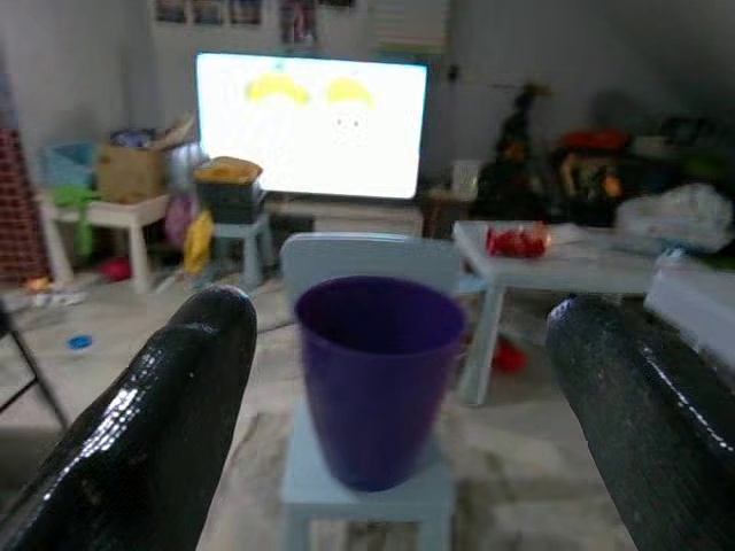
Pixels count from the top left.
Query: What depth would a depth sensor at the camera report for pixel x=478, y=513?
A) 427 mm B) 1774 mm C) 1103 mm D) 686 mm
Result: C) 1103 mm
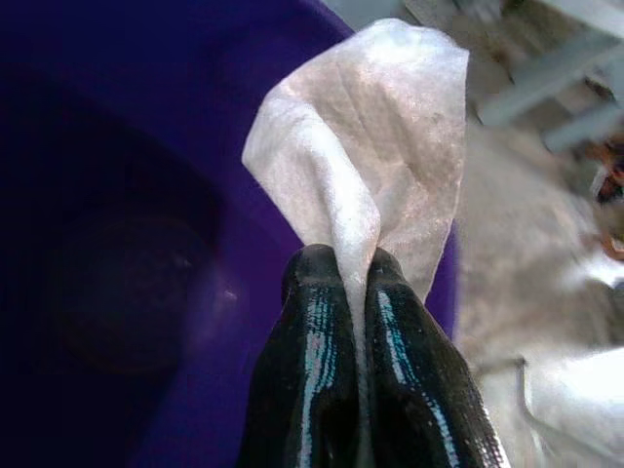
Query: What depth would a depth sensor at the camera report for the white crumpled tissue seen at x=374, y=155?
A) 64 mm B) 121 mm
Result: B) 121 mm
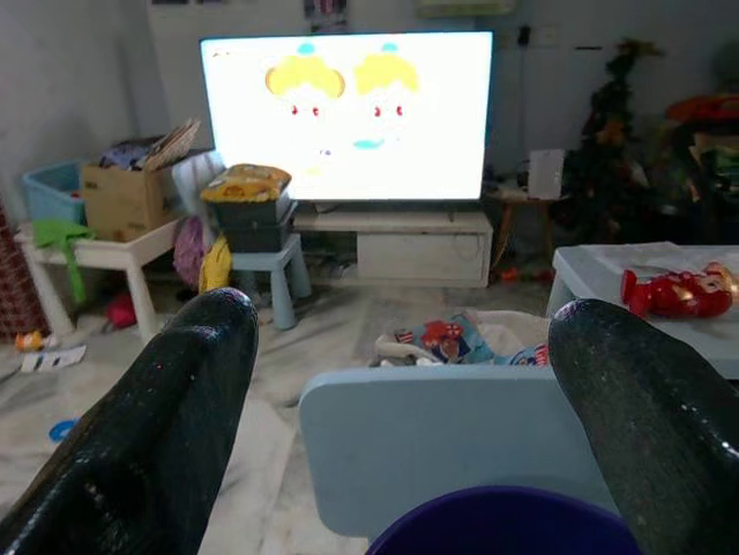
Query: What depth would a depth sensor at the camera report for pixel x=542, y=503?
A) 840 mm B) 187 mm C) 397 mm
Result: C) 397 mm
